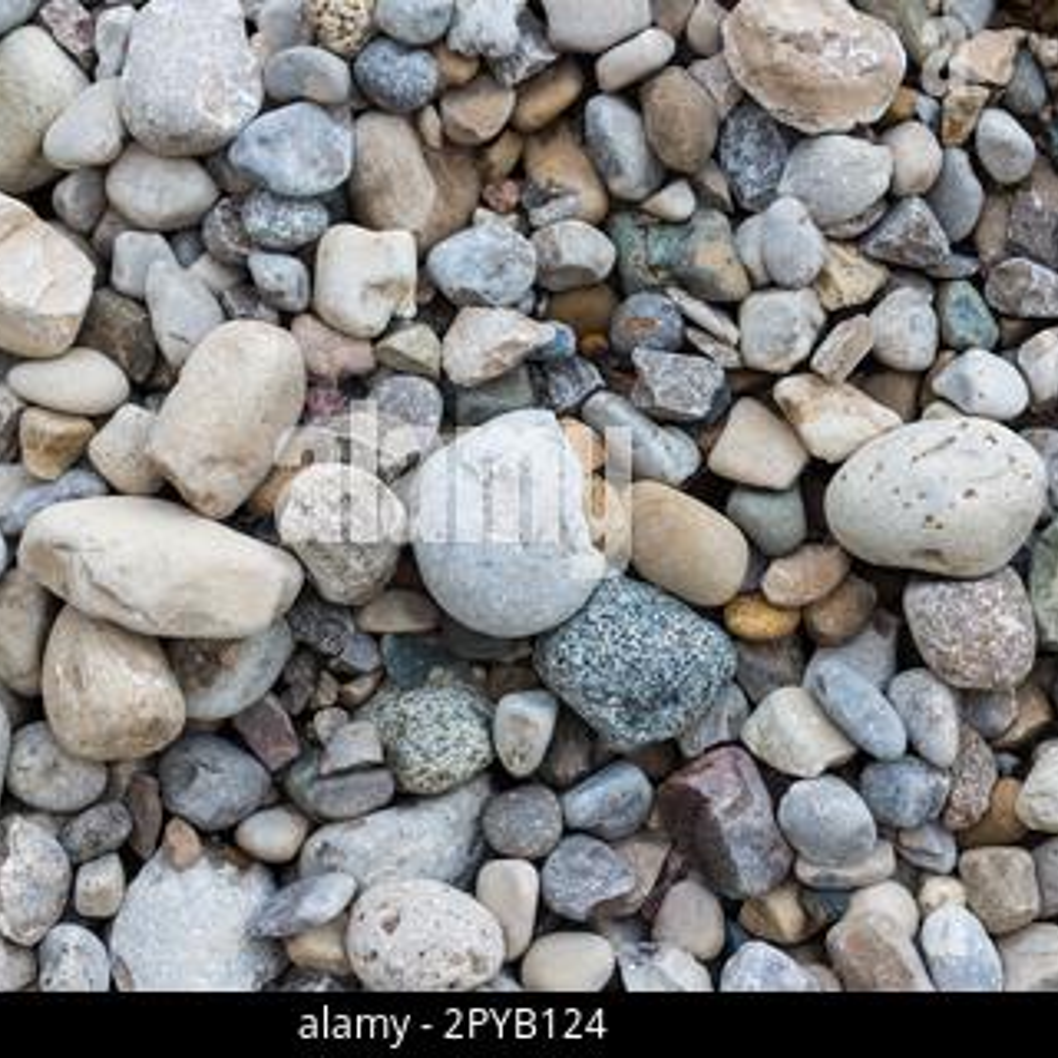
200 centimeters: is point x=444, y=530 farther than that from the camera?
No.
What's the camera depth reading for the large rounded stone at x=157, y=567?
92.8 centimeters.
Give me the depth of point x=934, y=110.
100.4 centimeters.
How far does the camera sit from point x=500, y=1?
97.4 centimeters.
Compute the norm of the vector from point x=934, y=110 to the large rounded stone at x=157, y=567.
34.0 centimeters.
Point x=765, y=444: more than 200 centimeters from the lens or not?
No.
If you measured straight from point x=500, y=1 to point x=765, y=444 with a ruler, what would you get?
19.0 centimeters.
